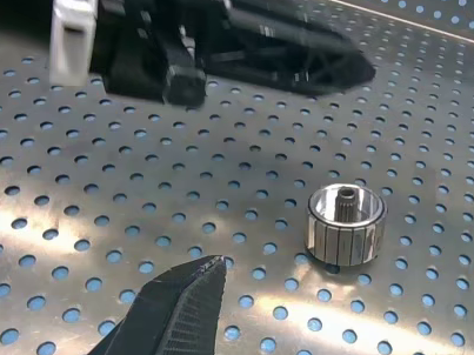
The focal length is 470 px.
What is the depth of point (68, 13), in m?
0.144
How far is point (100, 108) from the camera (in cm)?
27.2
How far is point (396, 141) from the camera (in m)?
0.302
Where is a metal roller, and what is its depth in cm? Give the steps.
Pixel: (345, 212)
Edge pixels: (342, 265), (349, 184)
Span in pixels = sqrt((349 - 342)**2 + (265 - 184)**2) = 81 px
True span ~ 3.9 cm
Depth = focal length * true span / span in pixels = 470 * 3.9 / 81 = 22.6 cm
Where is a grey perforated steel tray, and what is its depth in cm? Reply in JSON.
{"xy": [79, 193], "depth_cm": 23.0}
